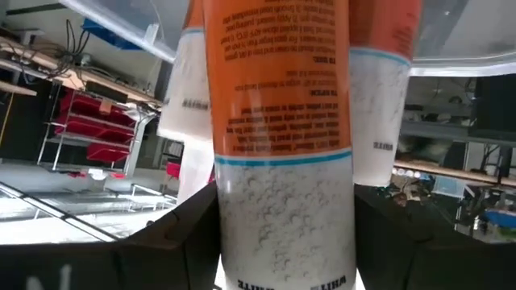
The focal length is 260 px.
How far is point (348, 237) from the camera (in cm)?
8.2
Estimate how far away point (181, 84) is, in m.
0.118
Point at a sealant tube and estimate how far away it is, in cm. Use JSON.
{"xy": [278, 40], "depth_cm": 7.0}
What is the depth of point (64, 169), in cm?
390.0
